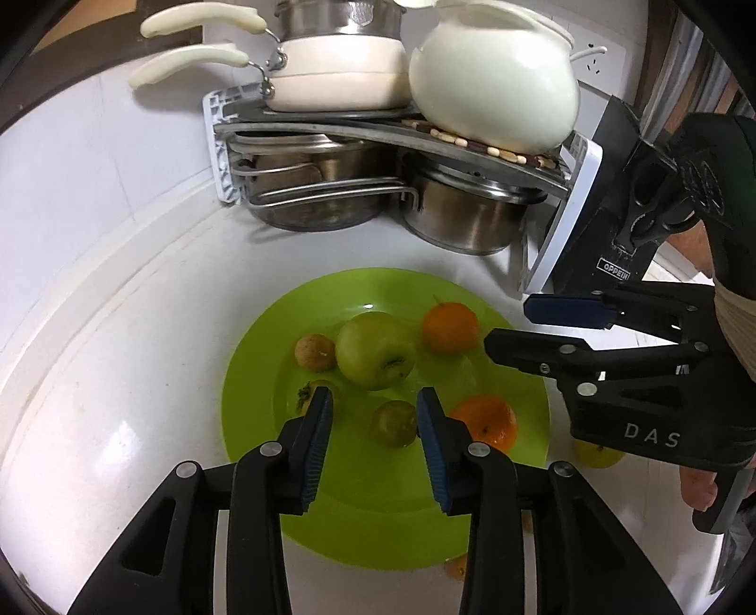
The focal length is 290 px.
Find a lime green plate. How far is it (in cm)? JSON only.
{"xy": [265, 378], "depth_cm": 18.2}
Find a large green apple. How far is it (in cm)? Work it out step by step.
Position in the image: (375, 351)
Edge pixels: (335, 351), (414, 351)
Size in the image = 414 - 335 = 79 px
Real size: about 4.7 cm
Depth = focal length * real size / size in the image = 290 * 4.7 / 79 = 17.3 cm
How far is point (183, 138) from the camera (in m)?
0.248
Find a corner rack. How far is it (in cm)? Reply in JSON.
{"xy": [378, 127], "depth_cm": 21.1}
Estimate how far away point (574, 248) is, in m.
0.230
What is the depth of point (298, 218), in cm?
29.6
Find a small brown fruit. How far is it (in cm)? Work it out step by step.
Position in the image: (315, 353)
Edge pixels: (315, 333), (315, 373)
Size in the image = 373 - 333 = 40 px
Real size: about 2.5 cm
Depth = focal length * real size / size in the image = 290 * 2.5 / 40 = 18.1 cm
